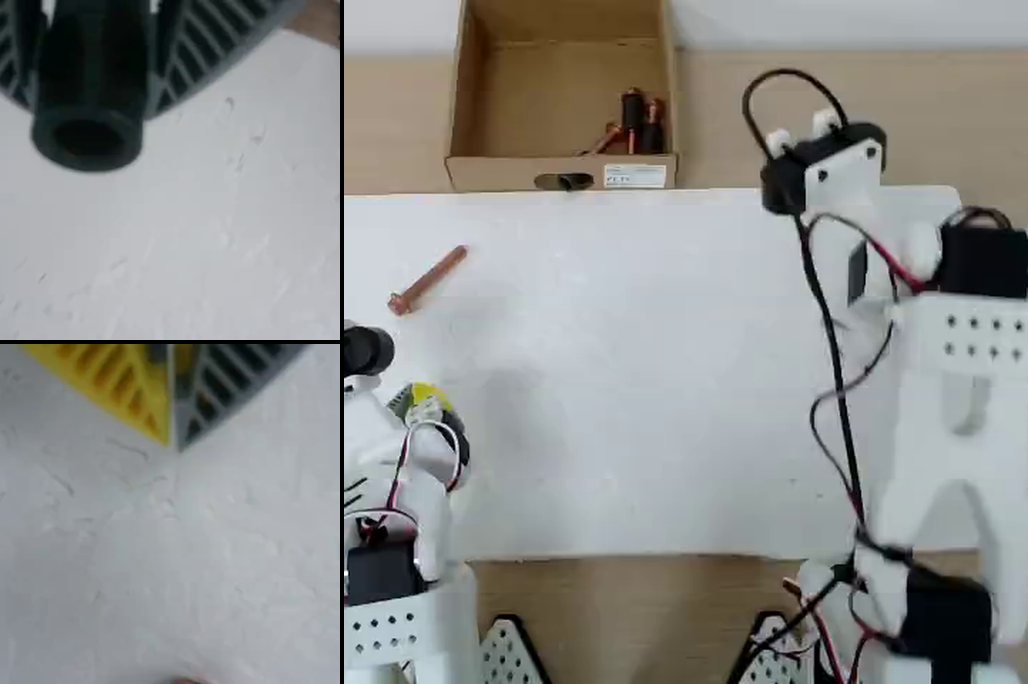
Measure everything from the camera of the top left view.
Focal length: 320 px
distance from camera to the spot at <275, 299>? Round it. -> ~28 cm.
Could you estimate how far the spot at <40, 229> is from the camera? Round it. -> ~26 cm.
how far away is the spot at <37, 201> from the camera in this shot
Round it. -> ~26 cm.
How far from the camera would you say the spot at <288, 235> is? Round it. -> ~27 cm.
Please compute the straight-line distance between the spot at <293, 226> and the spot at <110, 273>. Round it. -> ~16 cm.
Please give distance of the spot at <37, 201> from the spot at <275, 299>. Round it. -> ~22 cm.
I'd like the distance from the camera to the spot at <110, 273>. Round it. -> ~27 cm.
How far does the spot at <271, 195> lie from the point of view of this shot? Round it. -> ~26 cm.
